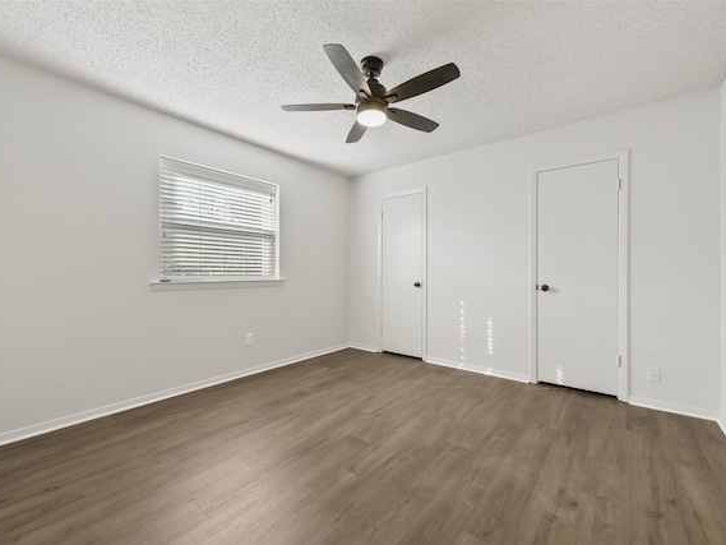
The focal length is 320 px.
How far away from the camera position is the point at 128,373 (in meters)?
2.78

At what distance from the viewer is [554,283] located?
10.4 ft

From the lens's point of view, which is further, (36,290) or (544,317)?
(544,317)

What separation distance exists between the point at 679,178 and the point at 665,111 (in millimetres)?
585

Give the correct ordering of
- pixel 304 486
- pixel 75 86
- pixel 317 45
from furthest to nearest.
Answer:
pixel 75 86
pixel 317 45
pixel 304 486

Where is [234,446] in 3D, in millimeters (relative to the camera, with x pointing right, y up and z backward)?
(-867, -1174, -2182)

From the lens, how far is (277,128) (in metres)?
3.25

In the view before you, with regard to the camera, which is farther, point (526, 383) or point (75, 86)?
point (526, 383)

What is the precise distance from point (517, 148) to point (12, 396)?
478 centimetres

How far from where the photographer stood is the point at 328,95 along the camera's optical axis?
2.64m

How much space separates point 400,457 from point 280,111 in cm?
295

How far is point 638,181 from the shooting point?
2.74m

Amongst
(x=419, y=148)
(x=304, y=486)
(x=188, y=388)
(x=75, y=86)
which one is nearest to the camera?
(x=304, y=486)

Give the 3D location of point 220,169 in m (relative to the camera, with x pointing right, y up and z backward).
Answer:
(-1.50, 1.09, -3.40)

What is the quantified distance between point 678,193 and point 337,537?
3.46 meters

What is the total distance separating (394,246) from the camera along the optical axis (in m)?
4.47

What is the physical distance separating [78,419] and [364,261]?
11.4ft

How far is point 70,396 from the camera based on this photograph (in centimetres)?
249

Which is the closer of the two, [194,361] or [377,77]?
[377,77]

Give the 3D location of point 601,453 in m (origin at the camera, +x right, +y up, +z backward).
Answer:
(1.54, -1.17, -2.01)

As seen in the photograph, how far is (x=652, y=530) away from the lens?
142 cm

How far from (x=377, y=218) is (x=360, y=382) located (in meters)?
2.34

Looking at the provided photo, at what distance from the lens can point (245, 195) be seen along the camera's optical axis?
370 cm
